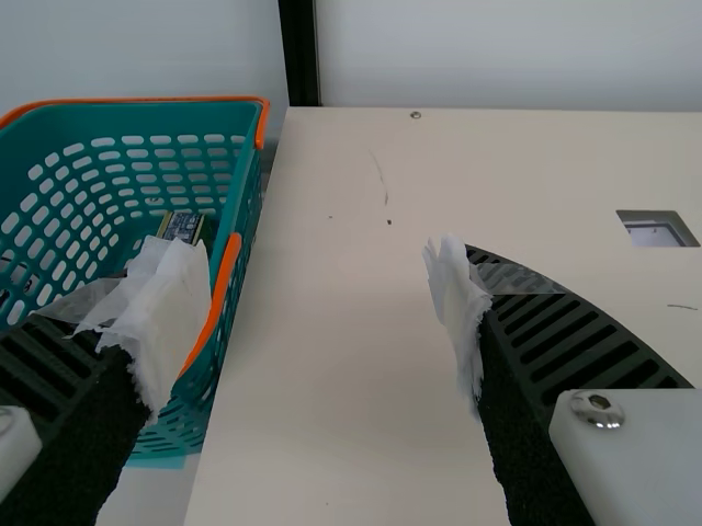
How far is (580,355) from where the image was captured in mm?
82

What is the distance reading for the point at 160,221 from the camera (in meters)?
0.60

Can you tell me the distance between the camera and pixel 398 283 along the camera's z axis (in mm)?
379

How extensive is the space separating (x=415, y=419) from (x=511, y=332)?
9.28 inches

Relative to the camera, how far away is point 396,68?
57.9 cm

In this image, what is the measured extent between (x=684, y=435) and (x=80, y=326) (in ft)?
0.36

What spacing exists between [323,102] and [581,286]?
0.42 metres

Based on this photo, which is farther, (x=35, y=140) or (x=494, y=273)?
(x=35, y=140)

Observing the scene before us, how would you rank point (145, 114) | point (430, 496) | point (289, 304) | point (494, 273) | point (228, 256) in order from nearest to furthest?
point (494, 273) < point (430, 496) < point (228, 256) < point (289, 304) < point (145, 114)

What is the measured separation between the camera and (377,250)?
404mm

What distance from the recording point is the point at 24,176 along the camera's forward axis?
43.4 cm

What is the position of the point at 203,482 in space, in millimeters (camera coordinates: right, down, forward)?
(-96, 148, 276)

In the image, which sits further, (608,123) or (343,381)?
(608,123)

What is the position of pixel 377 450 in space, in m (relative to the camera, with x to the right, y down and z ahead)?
(0.018, 0.132, 0.289)

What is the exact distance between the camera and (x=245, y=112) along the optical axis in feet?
1.60

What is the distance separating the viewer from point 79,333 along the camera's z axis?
3.52 inches

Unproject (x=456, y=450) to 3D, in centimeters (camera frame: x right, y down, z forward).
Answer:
(7.2, 13.2, 28.8)

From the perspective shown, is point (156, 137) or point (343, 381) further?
point (156, 137)

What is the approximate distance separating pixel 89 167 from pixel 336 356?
0.41 meters

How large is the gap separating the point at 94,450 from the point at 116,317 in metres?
0.03

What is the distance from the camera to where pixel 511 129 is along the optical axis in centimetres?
53.3

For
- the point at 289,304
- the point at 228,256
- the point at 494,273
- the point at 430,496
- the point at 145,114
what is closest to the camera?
the point at 494,273

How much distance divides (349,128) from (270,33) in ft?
0.55
